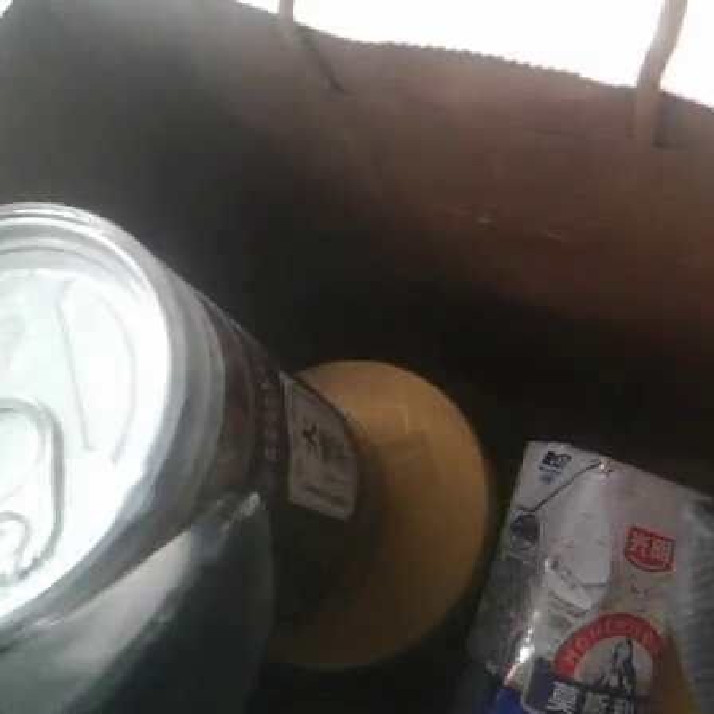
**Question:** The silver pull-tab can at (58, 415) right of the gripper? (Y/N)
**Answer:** N.

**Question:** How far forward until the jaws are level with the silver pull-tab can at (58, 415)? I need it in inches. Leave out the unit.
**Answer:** 0.3

